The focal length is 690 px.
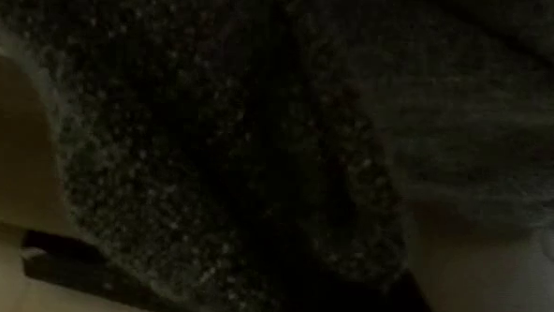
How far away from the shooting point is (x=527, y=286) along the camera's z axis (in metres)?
0.525

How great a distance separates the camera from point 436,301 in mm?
517

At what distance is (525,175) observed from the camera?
0.418m

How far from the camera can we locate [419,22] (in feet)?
1.062

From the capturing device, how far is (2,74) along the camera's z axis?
1.638 ft

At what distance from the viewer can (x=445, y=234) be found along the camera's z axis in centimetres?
52.8

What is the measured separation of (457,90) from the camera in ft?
1.126

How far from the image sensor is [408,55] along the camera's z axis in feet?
1.082
